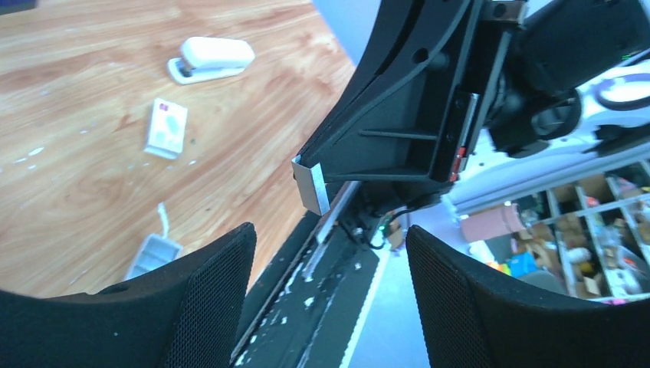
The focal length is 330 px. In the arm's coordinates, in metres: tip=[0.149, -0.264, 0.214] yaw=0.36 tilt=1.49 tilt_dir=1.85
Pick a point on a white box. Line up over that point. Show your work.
White box: at (165, 136)
Going straight down, the gripper lands at: (155, 304)
Offset right in the picture ≈ -0.043 m (as if seen from straight overhead; perspective puts the point's pixel right of the landing spot)
Offset up in the picture ≈ 0.147 m
Picture right, in the arm's axes = (cos(yaw), sin(yaw)) = (cos(0.36), sin(0.36)) = (0.936, 0.352)
Picture up, in the arm's axes = (-sin(yaw), cos(yaw)) = (-0.352, 0.936)
Move = offset right × picture right + offset up × picture up = -0.043 × (0.936, 0.352) + 0.147 × (-0.352, 0.936) = (-0.092, 0.122) m
New position = tip + move = (0.149, -0.264) + (-0.092, 0.122) = (0.057, -0.142) m
Distance to move = √((-0.092)² + 0.122²) = 0.153 m
Lined up to begin with (within 0.02 m)? 0.153 ≥ 0.02, so no
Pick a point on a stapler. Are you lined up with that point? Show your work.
Stapler: at (215, 57)
Going straight down, the gripper lands at: (155, 304)
Offset right in the picture ≈ -0.033 m (as if seen from straight overhead; perspective puts the point's pixel right of the landing spot)
Offset up in the picture ≈ 0.248 m
Picture right, in the arm's axes = (cos(yaw), sin(yaw)) = (cos(0.36), sin(0.36)) = (0.936, 0.352)
Picture up, in the arm's axes = (-sin(yaw), cos(yaw)) = (-0.352, 0.936)
Move = offset right × picture right + offset up × picture up = -0.033 × (0.936, 0.352) + 0.248 × (-0.352, 0.936) = (-0.118, 0.221) m
New position = tip + move = (0.149, -0.264) + (-0.118, 0.221) = (0.031, -0.043) m
Distance to move = √((-0.118)² + 0.221²) = 0.251 m
Lined up (within 0.02 m)? 0.251 ≥ 0.02, so no
